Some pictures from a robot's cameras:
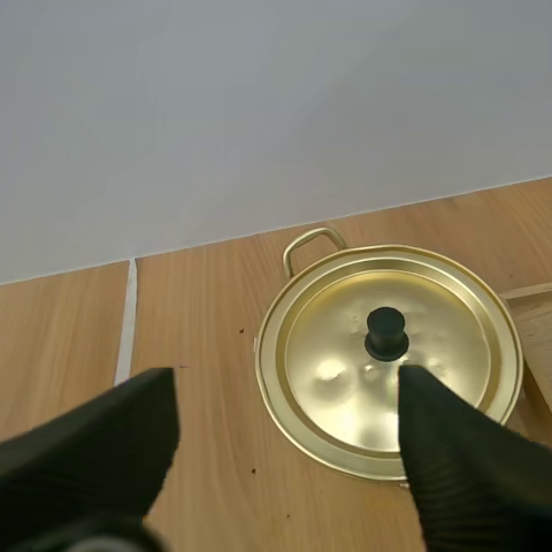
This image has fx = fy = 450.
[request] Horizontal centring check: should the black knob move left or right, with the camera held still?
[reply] left
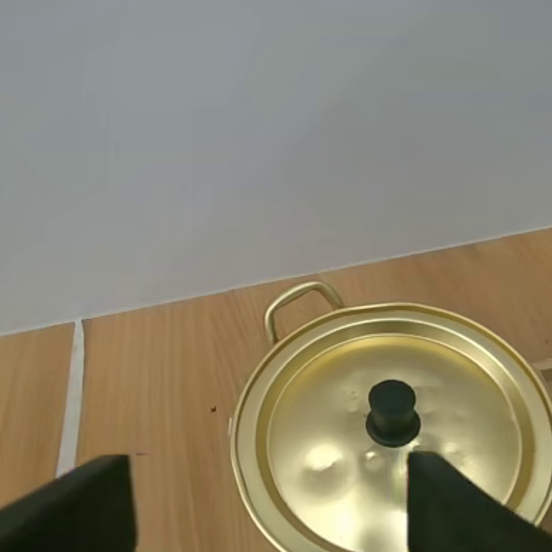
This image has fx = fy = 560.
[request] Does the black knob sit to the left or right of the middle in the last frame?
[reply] right
